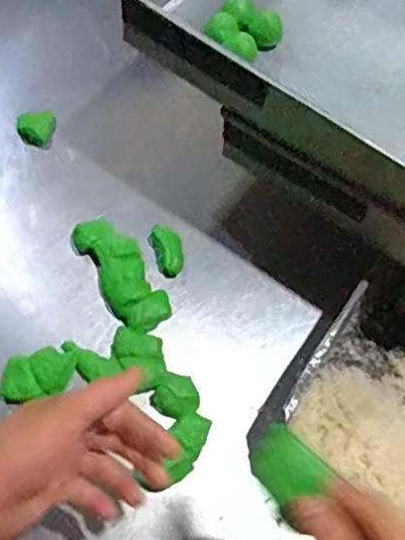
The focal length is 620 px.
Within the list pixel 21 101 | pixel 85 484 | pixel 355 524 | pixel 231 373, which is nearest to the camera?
pixel 355 524

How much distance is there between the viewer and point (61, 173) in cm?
66.6

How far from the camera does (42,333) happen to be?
0.594 metres

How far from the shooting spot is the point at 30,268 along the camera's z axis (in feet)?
2.014

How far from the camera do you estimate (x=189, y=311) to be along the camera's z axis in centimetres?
60.2

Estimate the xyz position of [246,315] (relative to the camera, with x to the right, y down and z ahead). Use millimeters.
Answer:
(42, 44, 607)

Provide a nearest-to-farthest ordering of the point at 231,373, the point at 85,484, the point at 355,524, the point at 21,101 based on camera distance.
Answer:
the point at 355,524 → the point at 85,484 → the point at 231,373 → the point at 21,101

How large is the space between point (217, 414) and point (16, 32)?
57.4 centimetres

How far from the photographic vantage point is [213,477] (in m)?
0.533

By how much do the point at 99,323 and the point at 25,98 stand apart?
0.332 metres

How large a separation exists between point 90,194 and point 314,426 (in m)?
0.323

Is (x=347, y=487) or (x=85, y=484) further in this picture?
(x=85, y=484)

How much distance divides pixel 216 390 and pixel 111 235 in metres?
0.187

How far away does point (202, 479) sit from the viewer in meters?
0.532

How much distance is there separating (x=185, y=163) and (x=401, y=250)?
0.266 m

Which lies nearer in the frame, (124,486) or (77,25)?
(124,486)

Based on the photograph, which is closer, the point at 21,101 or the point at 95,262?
the point at 95,262

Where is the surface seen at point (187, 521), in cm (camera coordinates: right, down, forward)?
(-1.3, 20.6, 51.6)

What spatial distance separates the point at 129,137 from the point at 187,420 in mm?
350

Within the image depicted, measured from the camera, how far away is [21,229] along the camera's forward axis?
627 millimetres

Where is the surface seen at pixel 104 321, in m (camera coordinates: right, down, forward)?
(-0.095, 0.050, 0.595)

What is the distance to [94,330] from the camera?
59.1 centimetres

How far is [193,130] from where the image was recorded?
713 millimetres
